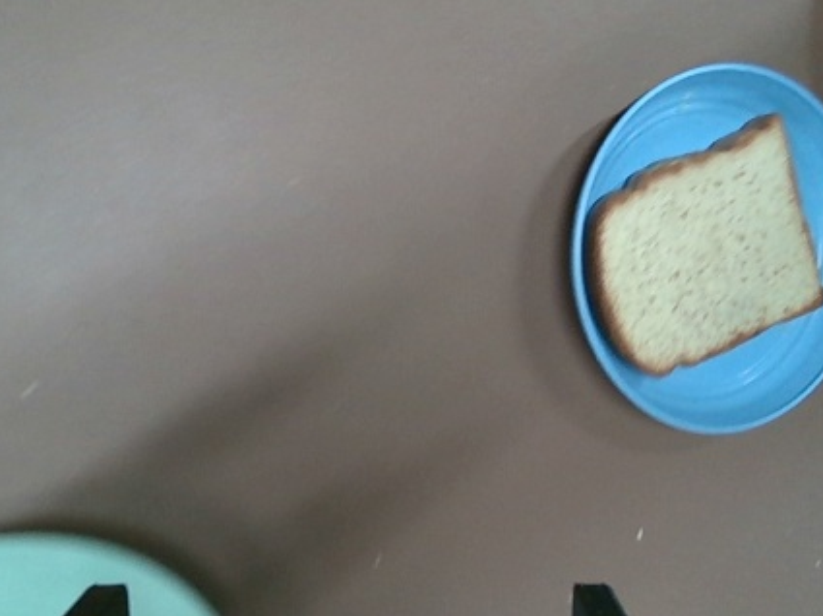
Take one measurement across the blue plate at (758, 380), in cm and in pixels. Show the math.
Physical span ~ 20.1 cm
Edges: (722, 64), (722, 432)
Span in the image = 432 - 64 = 368 px
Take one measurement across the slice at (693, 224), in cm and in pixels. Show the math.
Physical span ~ 11.1 cm
Edges: (664, 161), (747, 340)
Span in the image = sqrt((747 - 664)**2 + (340 - 161)**2) = 197 px
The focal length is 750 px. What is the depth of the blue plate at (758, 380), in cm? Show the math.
Distance = focal length * physical span / span in the image = 750 * 20.1 / 368 = 41.0 cm
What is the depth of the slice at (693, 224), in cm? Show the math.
Distance = focal length * physical span / span in the image = 750 * 11.1 / 197 = 42.3 cm
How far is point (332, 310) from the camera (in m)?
0.36
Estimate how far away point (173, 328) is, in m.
0.34
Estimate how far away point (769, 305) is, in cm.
41.8
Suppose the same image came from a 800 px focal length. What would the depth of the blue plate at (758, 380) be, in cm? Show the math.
Distance = focal length * physical span / span in the image = 800 * 20.1 / 368 = 43.7 cm
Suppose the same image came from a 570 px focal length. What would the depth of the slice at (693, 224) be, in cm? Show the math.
Distance = focal length * physical span / span in the image = 570 * 11.1 / 197 = 32.1 cm
